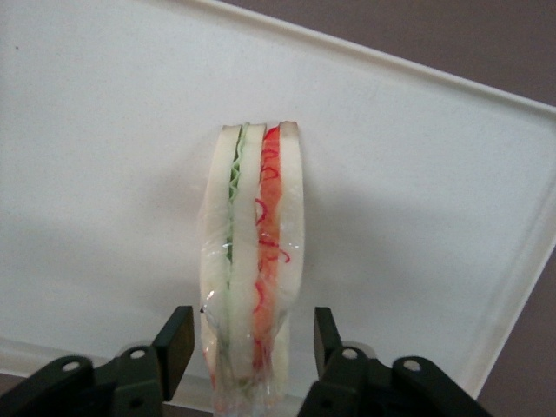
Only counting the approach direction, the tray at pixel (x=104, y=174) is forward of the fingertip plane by 6 centimeters.
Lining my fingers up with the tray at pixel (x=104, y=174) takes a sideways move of 10 centimeters left.
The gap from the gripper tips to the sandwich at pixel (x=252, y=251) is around 4 centimeters.
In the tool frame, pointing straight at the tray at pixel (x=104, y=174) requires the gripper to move up.
